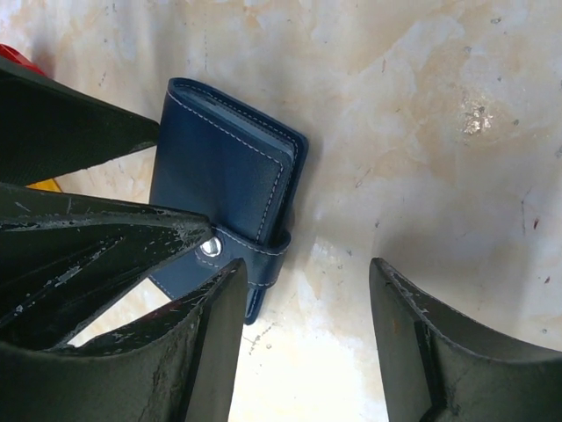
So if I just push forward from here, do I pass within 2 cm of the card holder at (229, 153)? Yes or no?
no
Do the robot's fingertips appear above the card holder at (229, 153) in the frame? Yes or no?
no
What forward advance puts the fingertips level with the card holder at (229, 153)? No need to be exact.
0.03 m
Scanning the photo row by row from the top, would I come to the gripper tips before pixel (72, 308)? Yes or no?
yes
